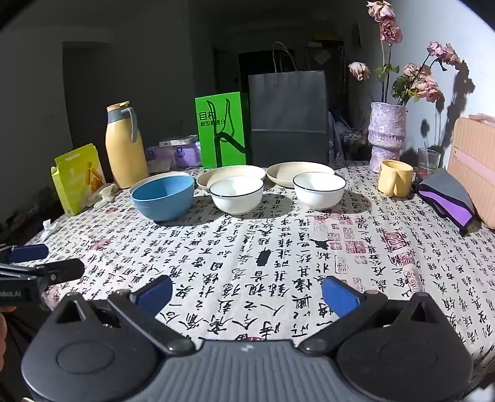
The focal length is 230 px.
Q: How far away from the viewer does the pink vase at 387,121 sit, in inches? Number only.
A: 22.7
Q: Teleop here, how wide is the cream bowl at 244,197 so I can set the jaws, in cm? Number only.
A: 10.1
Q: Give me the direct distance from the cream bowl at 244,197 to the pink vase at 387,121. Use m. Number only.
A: 0.537
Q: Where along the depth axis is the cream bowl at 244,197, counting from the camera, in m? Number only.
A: 0.441
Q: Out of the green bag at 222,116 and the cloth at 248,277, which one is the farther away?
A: green bag
